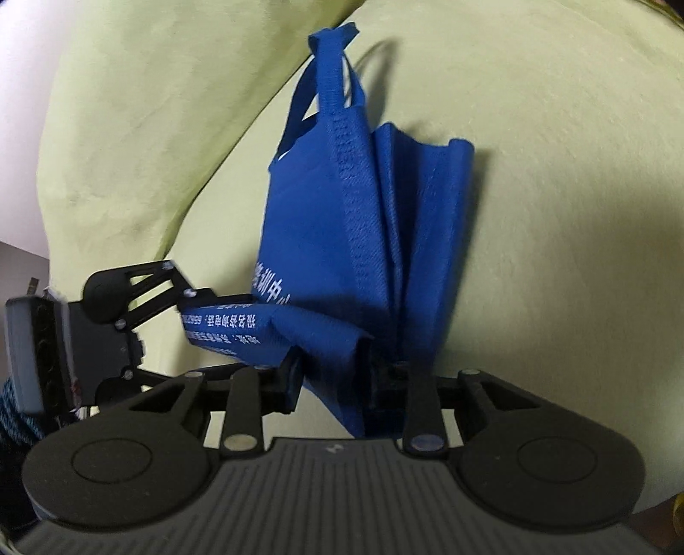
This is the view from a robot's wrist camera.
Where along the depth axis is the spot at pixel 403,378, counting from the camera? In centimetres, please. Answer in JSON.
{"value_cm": 8.9}
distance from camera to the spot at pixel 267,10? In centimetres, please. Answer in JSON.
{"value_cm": 33.3}
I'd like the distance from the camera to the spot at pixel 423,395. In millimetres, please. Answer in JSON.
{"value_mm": 73}
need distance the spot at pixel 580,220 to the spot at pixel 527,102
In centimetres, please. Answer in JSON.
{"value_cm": 7.3}
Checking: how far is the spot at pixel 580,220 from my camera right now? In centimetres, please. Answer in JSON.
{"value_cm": 9.8}
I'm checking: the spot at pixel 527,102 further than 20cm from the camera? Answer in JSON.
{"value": false}
